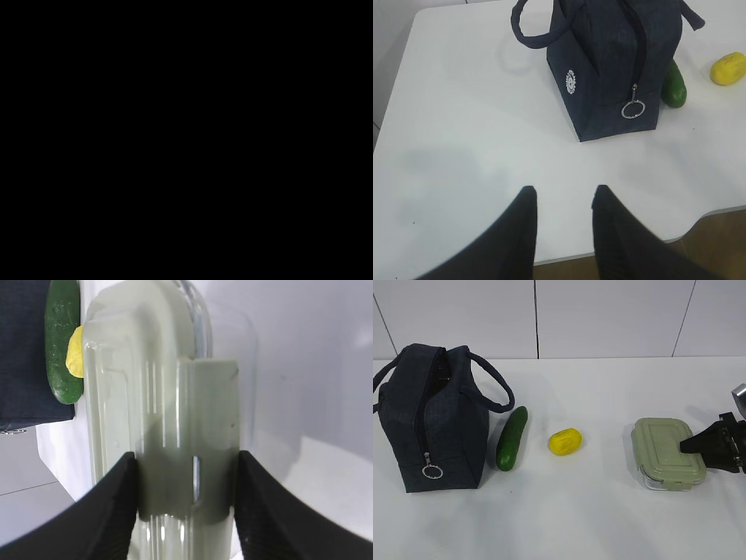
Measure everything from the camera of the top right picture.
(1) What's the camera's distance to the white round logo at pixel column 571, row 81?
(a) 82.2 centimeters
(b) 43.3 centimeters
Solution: (b)
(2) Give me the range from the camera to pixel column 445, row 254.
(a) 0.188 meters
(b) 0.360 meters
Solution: (b)
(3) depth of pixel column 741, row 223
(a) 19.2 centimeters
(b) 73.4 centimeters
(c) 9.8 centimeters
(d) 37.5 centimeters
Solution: (d)
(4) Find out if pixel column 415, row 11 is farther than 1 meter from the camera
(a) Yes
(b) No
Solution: (b)
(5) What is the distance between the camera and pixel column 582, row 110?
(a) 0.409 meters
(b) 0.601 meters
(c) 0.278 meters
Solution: (a)
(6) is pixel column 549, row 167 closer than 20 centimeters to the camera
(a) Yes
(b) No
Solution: (b)
